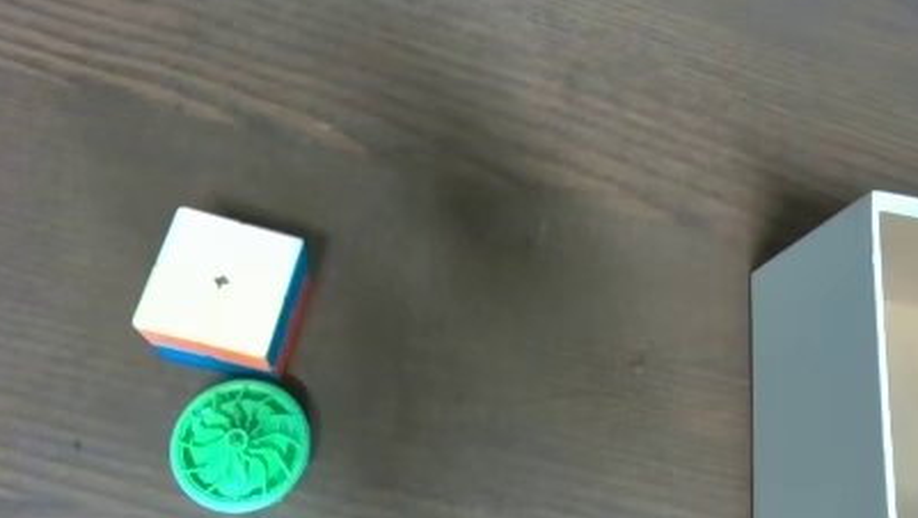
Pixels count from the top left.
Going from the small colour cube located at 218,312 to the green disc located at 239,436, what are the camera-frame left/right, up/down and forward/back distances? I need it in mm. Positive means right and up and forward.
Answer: [3, -48, 11]
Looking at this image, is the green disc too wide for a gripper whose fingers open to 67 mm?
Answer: No
